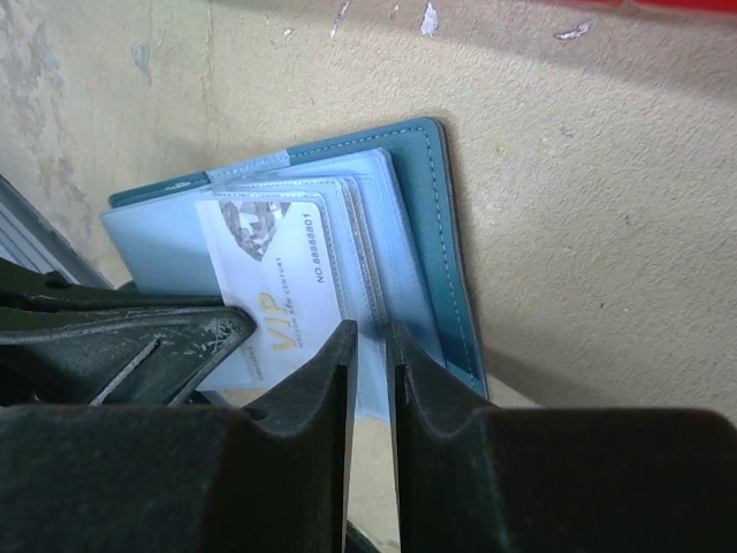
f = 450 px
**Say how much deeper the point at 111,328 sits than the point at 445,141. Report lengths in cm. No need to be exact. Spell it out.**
Four centimetres.

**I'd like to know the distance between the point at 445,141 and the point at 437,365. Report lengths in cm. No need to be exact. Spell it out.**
Six centimetres.

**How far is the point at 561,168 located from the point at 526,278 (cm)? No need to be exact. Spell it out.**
Three centimetres.

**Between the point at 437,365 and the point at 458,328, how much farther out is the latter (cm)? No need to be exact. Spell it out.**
Four centimetres.

